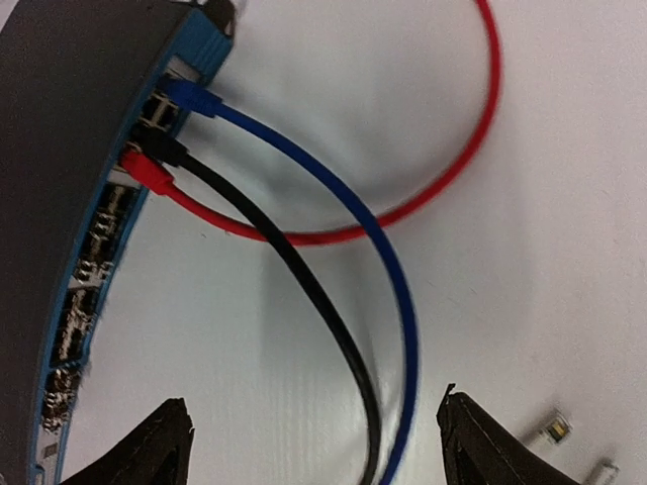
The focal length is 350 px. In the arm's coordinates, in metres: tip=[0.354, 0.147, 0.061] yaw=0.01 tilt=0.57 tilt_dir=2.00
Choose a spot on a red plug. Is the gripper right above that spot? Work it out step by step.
Red plug: pixel (143, 169)
Going straight down, the gripper lands at: (347, 364)
Gap right in the image ≈ -0.095 m
Gap up in the image ≈ 0.093 m
Image right, in the arm's axes = (cos(yaw), sin(yaw)) = (cos(0.01), sin(0.01)) = (1.000, 0.010)
Image up, in the arm's axes = (-sin(yaw), cos(yaw)) = (-0.010, 1.000)
Move = gap right × image right + gap up × image up = -0.095 × (1.000, 0.010) + 0.093 × (-0.010, 1.000) = (-0.096, 0.092) m
Target = tip + move = (0.354, 0.147) + (-0.096, 0.092) = (0.258, 0.239) m
Length of the move = √((-0.096)² + 0.092²) = 0.133 m
Lined up (within 0.02 m)? 0.133 ≥ 0.02, so no
